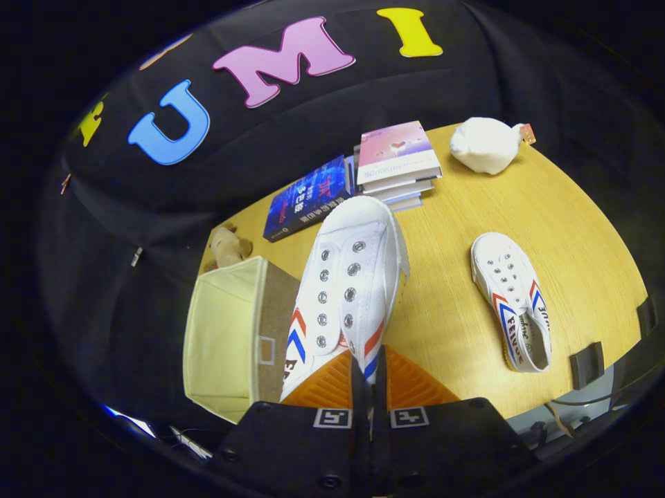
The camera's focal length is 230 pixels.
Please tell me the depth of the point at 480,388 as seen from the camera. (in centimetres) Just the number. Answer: 19.5
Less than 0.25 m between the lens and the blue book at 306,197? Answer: no
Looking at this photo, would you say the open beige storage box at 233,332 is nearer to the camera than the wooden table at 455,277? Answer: no
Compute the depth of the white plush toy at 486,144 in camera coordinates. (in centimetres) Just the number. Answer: 31.6
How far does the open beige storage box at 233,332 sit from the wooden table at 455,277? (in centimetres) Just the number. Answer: 42.3
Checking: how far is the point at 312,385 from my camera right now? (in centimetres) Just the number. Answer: 9.2
